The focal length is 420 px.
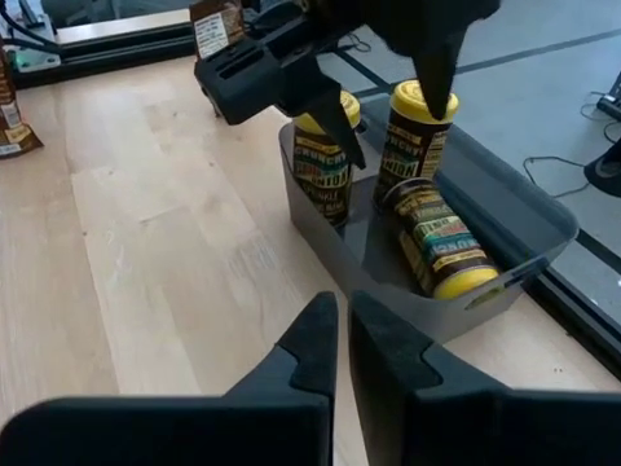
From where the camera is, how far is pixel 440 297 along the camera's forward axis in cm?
29.3

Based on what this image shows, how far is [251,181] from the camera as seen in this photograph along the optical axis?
1.363ft

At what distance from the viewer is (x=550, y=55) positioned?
2.535m

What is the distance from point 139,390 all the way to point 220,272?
0.346ft

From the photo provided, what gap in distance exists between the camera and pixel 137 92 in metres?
0.529

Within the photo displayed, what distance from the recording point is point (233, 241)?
361 millimetres

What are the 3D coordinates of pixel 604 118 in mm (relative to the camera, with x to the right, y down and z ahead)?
(1414, -550, 2039)

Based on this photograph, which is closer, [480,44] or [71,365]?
[71,365]

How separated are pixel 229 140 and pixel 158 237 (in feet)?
0.497

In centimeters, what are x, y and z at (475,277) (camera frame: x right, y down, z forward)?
(11.0, 3.0, 28.1)

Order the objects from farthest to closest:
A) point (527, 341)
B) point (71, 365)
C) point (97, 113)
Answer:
point (97, 113)
point (527, 341)
point (71, 365)

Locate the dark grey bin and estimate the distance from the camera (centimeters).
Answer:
(527, 223), 30.6 centimeters

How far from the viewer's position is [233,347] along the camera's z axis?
0.961ft

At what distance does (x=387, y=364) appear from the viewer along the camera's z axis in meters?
0.070

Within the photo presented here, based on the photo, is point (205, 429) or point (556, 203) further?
point (556, 203)

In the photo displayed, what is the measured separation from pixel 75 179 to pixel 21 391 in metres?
0.218

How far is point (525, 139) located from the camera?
75.69 inches
